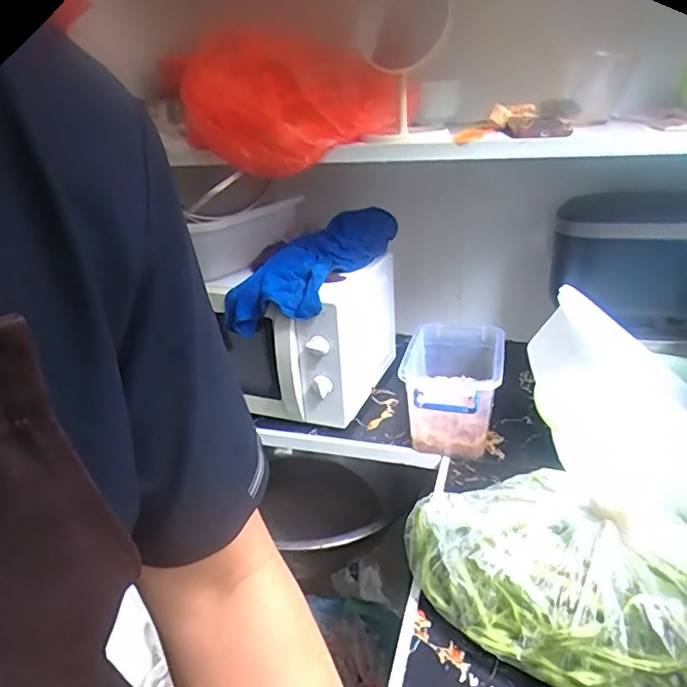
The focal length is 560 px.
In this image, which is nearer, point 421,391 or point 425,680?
point 425,680

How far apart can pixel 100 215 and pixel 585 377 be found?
607mm

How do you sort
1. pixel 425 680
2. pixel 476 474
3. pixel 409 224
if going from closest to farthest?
pixel 425 680 < pixel 476 474 < pixel 409 224

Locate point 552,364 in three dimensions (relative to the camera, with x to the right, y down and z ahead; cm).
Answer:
(26.4, 2.6, 71.0)

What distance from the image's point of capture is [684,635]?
468mm

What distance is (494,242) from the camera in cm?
90.7

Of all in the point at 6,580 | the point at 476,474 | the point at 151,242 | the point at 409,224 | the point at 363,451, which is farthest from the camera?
the point at 409,224

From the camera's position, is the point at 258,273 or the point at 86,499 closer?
the point at 86,499

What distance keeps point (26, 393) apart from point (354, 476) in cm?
116.5

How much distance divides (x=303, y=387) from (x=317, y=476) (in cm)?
44.9

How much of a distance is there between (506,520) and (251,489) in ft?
1.240

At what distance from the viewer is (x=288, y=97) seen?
72.1 cm

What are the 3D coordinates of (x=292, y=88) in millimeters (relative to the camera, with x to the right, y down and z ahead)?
(-65, -328, 722)

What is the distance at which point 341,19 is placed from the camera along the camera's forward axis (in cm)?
68.6

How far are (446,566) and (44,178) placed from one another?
1.817 feet

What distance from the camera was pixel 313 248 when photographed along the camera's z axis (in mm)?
898

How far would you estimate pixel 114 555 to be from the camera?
23.1cm

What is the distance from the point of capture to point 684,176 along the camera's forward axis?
512 millimetres

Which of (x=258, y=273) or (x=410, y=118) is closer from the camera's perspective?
(x=410, y=118)

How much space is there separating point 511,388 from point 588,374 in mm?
365

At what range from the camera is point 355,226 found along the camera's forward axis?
0.903 meters

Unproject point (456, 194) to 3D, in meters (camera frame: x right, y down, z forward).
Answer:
(0.167, -0.218, 0.827)

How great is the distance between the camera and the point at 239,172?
0.744 meters
